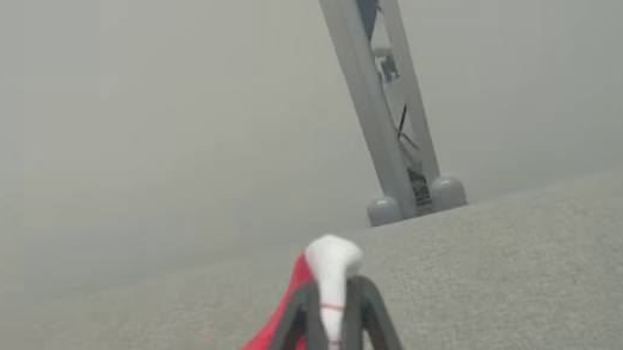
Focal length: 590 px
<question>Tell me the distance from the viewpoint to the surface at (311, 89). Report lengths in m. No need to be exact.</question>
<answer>Its depth is about 0.61 meters.</answer>
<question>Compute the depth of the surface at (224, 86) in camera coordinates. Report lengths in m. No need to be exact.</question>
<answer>Depth: 0.62 meters.</answer>
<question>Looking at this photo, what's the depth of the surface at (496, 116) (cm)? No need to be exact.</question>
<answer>It's roughly 61 centimeters from the lens.</answer>
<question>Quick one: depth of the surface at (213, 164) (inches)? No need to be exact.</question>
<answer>It's 26 inches away.</answer>
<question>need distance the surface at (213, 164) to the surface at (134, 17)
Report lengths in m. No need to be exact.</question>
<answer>My estimate is 0.17 meters.</answer>
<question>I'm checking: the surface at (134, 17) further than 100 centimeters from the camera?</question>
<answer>no</answer>
